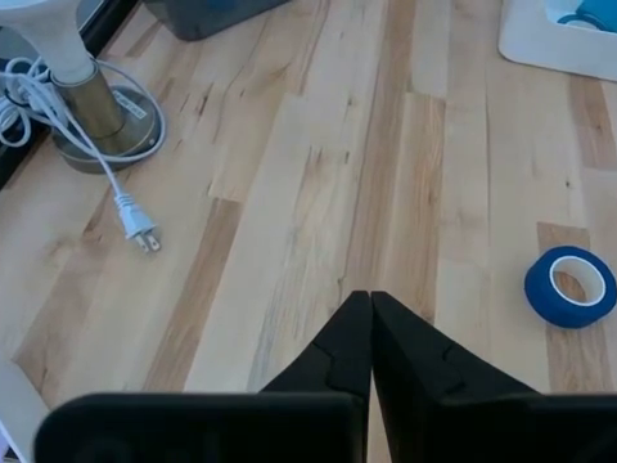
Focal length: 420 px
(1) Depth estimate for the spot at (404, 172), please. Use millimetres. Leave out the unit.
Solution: 398
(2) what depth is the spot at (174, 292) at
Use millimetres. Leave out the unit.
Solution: 340
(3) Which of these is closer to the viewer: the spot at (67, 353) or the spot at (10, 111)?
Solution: spot at (67, 353)
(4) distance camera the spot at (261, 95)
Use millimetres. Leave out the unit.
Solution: 457
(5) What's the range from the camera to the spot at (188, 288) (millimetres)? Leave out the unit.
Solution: 342
